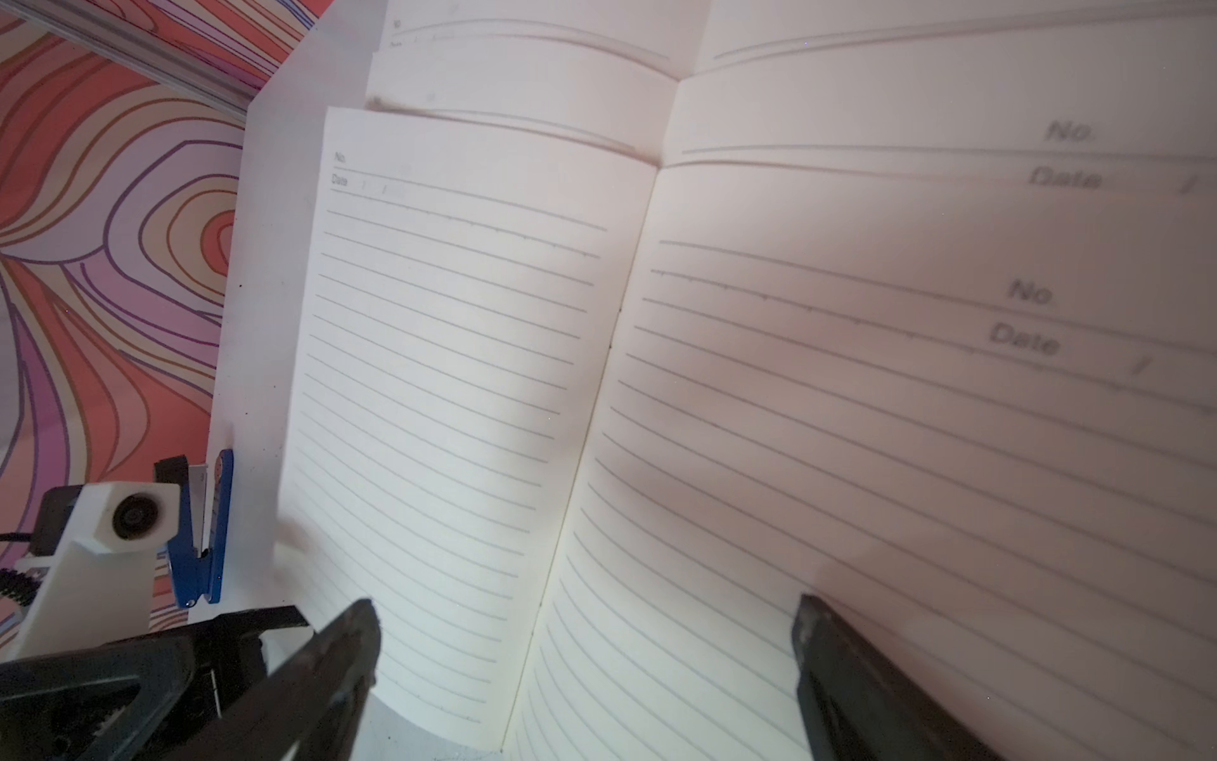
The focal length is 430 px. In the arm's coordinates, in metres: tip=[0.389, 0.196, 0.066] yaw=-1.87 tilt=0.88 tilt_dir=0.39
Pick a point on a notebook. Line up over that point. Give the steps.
Notebook: at (758, 312)
Spot straight below the gripper: (680, 581)
Error right in the image ≈ 0.031 m
Error up in the image ≈ 0.069 m
Image right, in the arm's axes = (cos(yaw), sin(yaw)) = (cos(-1.87), sin(-1.87)) = (-0.295, -0.956)
Image up, in the arm's axes = (-sin(yaw), cos(yaw)) = (0.956, -0.295)
Move = error right × image right + error up × image up = 0.031 × (-0.295, -0.956) + 0.069 × (0.956, -0.295) = (0.057, -0.050) m
Target = tip + move = (0.389, 0.196) + (0.057, -0.050) = (0.446, 0.146) m
Distance to move = √(0.057² + (-0.050)²) = 0.076 m
Lined up before the move (within 0.02 m)? 0.076 ≥ 0.02, so no
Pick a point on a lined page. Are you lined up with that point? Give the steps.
Lined page: at (475, 228)
Spot straight below the gripper: (680, 581)
Error right in the image ≈ -0.051 m
Error up in the image ≈ 0.106 m
Image right, in the arm's axes = (cos(yaw), sin(yaw)) = (cos(-1.87), sin(-1.87)) = (-0.295, -0.956)
Image up, in the arm's axes = (-sin(yaw), cos(yaw)) = (0.956, -0.295)
Move = error right × image right + error up × image up = -0.051 × (-0.295, -0.956) + 0.106 × (0.956, -0.295) = (0.116, 0.017) m
Target = tip + move = (0.389, 0.196) + (0.116, 0.017) = (0.505, 0.213) m
Distance to move = √(0.116² + 0.017²) = 0.117 m
Lined up (within 0.02 m)? 0.117 ≥ 0.02, so no
